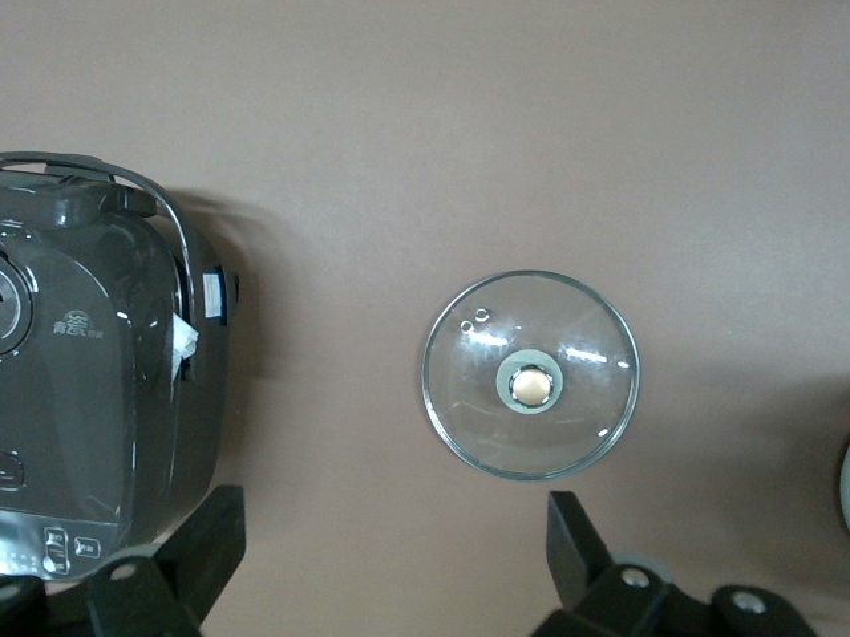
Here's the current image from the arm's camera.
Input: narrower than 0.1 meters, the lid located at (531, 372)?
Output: Nope.
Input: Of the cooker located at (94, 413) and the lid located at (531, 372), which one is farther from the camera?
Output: The lid.
